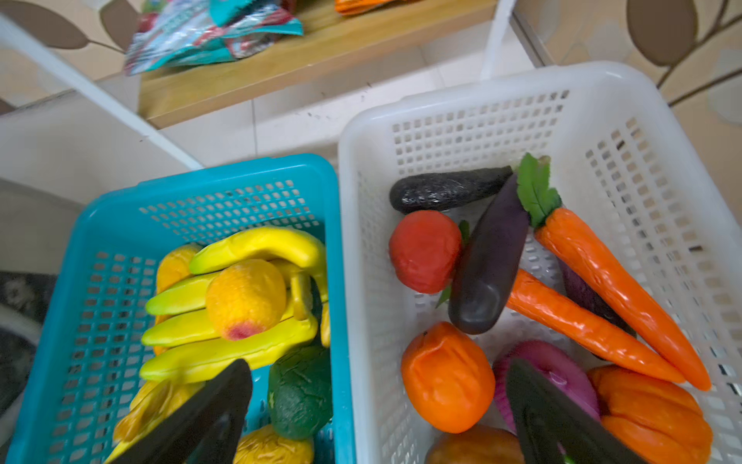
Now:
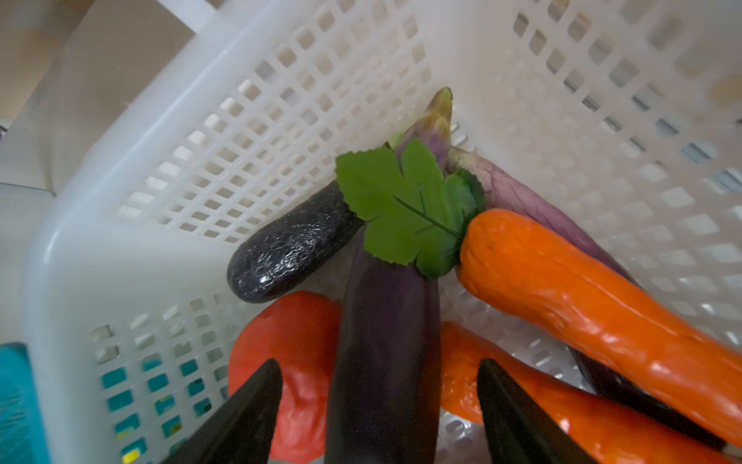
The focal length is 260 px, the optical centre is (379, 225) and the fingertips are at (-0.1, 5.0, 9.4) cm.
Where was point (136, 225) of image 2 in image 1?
[389, 137]
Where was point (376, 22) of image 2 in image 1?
[544, 112]
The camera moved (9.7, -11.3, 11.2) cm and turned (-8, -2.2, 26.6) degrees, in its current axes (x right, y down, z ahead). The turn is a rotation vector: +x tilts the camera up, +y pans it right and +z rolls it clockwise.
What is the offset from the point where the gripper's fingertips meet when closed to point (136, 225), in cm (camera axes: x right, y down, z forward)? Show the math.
Same point in image 1: (389, 137)
Lens distortion: small
Corrected for the turn = (389, 137) rotated by (8, 2.2, -26.6) degrees = (348, 99)
Disparity in x = 348 - 136 = 212 px
Pixels from centre = 348 - 379 = -31 px
Depth = (focal length · move right - pixels from centre · move ahead) / disparity = (260 · 9.7 - (-31) · 11.2) / 212 = (2522 - (-347.2)) / 212 = 2869.2 / 212 = 13.5 cm
Right of the camera = (x - centre x) · depth / focal length = (136 - 379) · 13.5 / 260 = -12.6 cm
Down from the camera = (y - centre y) · depth / focal length = (225 - 225) · 13.5 / 260 = 0.0 cm
From the fingertips = (right, down, depth) - fingertips = (-12.6, 0.0, 13.5) - (-0.1, 5.0, 9.4) = (-12.5, -5.0, 4.1) cm
Between the fingers? no
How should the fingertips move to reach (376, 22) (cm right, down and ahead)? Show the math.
Same point in image 1: (544, 112)
Lens distortion: small
Corrected for the turn = (544, 112) rotated by (8, 2.2, -26.6) degrees = (489, -11)
Disparity in x = 489 - 376 = 113 px
Pixels from centre = 489 - 379 = 110 px
Depth = (focal length · move right - pixels from centre · move ahead) / disparity = (260 · 9.7 - 110 · 11.2) / 113 = (2522 - 1232) / 113 = 1290 / 113 = 11.4 cm
Right of the camera ≈ -0.2 cm
Down from the camera ≈ -8.3 cm
From the fingertips = (right, down, depth) - fingertips = (-0.2, -8.3, 11.4) - (-0.1, 5.0, 9.4) = (-0.1, -13.3, 2.0) cm
Between the fingers? no
